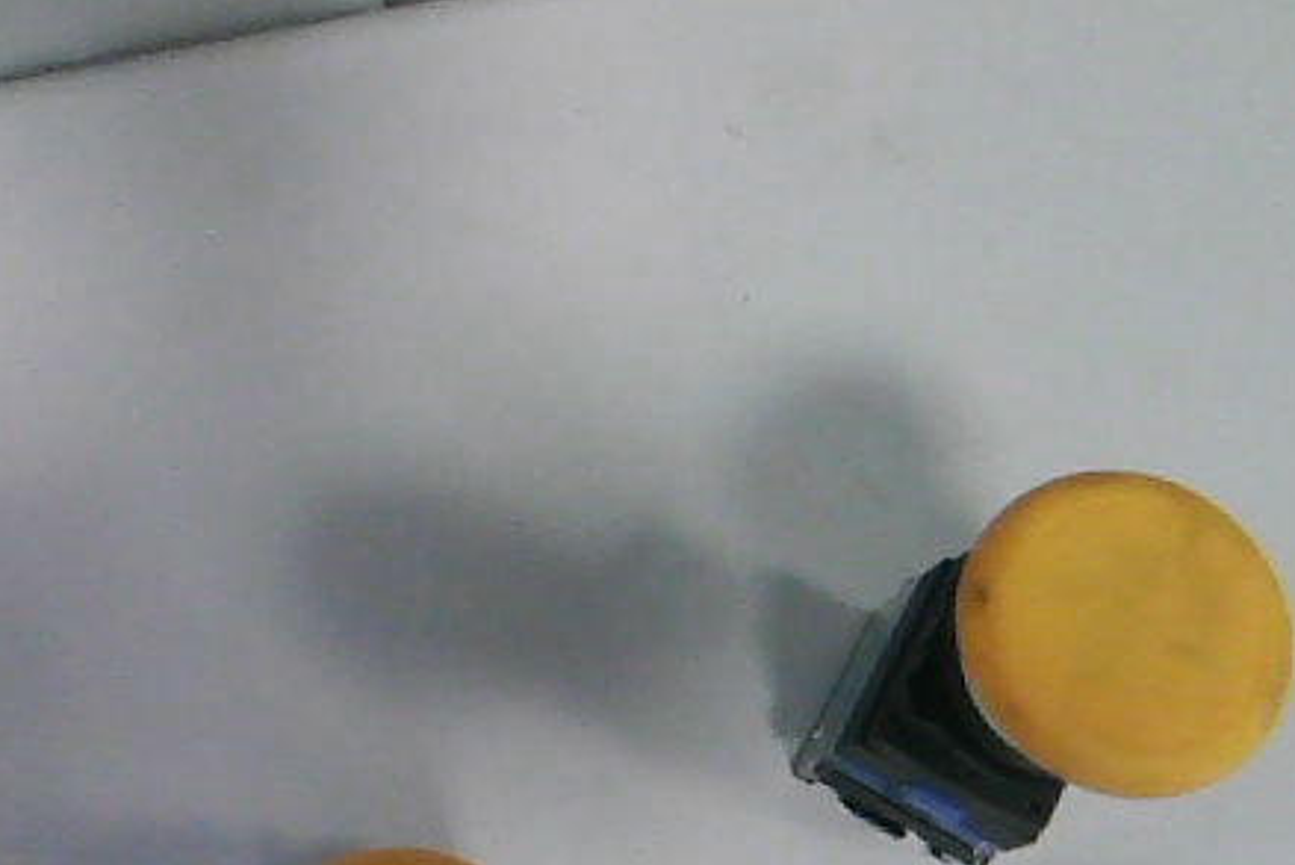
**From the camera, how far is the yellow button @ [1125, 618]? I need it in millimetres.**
174 millimetres

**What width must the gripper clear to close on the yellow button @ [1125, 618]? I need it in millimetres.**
40 millimetres

